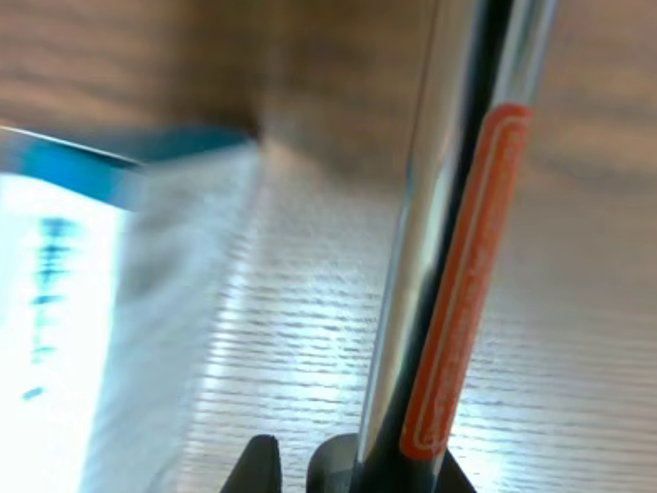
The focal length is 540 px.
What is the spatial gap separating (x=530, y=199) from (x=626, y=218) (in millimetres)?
31

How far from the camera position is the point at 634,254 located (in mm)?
167

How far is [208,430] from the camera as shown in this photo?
0.198 m

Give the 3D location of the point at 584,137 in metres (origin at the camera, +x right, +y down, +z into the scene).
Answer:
(0.078, -0.033, 0.160)

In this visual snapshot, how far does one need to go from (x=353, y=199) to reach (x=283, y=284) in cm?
3.7

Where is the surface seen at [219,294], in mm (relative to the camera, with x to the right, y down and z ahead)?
(-35, 16, 182)

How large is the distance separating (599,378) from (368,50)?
0.432 ft

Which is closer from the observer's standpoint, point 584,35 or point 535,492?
point 584,35

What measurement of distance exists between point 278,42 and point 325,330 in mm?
92

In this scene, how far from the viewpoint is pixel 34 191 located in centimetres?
9.7

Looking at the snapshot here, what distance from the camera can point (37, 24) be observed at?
6.70 inches

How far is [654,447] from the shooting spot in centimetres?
18.2

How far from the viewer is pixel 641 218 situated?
0.164 m

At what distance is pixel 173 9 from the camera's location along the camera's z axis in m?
0.165

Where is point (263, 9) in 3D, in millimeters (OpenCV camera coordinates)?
(-19, -69, 162)

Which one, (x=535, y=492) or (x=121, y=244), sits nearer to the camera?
(x=121, y=244)

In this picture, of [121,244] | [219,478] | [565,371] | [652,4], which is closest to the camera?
[121,244]

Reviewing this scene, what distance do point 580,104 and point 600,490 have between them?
0.137 m

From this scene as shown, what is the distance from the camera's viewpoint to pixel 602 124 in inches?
6.26

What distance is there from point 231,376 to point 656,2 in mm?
177

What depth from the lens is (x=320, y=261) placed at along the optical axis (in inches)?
7.02

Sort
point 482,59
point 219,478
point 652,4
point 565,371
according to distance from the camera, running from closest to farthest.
point 482,59, point 652,4, point 565,371, point 219,478
